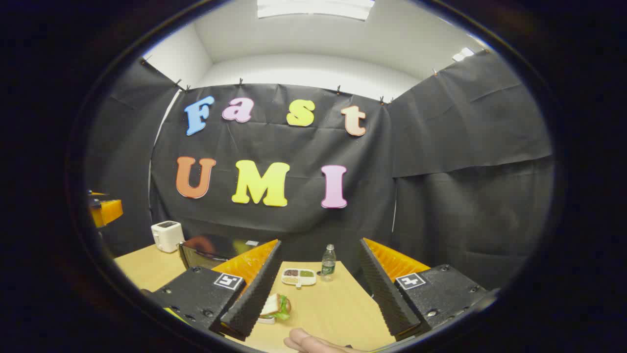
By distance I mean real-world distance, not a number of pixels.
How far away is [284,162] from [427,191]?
929 millimetres

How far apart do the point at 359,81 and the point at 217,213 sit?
5.846 feet

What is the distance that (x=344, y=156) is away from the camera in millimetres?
1097

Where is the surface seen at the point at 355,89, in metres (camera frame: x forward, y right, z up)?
(1.224, 0.376, 0.951)

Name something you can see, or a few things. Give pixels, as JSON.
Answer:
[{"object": "sandwich", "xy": [277, 306]}]

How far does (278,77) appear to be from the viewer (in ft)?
3.63

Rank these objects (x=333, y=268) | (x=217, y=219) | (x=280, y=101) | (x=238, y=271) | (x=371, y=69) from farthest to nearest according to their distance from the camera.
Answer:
(x=371, y=69), (x=280, y=101), (x=217, y=219), (x=333, y=268), (x=238, y=271)

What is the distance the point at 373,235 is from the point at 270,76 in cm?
170.2

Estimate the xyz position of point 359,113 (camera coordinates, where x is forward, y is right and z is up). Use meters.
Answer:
(1.166, 0.365, 0.625)

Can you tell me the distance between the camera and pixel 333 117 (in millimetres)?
1139

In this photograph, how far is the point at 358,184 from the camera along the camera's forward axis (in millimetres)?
1093

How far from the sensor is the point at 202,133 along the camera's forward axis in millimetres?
857

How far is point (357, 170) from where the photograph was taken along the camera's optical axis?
3.550 feet

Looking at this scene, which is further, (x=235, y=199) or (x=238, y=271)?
(x=235, y=199)

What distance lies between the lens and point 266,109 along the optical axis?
3.412 ft

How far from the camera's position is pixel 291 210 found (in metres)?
0.98

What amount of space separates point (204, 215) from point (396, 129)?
1565mm

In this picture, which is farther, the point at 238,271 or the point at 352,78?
the point at 352,78
